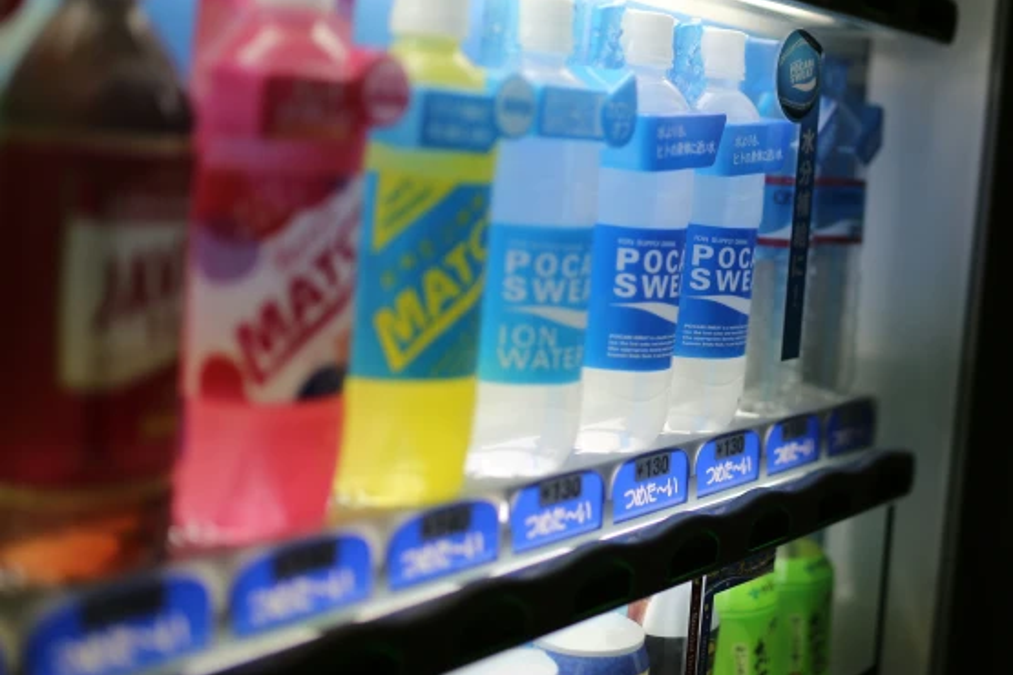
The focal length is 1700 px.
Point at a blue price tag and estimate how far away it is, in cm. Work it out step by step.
Position in the image: (115, 633)
Opposite edges: (24, 666), (208, 601)
Size in pixels = √((208 − 24)² + (666 − 601)²) = 195 px
Physical size ≈ 6.2 cm
Distance = focal length × physical size / size in pixels = 1700 × 6.2 / 195 = 54.1 cm
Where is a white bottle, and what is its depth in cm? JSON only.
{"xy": [537, 270], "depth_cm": 69.5}
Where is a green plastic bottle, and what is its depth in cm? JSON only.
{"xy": [802, 630], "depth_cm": 88.3}
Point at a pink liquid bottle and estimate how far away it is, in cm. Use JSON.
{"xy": [269, 258], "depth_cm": 60.2}
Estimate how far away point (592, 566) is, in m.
0.680
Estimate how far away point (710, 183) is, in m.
0.814
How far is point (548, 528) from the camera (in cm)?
67.7
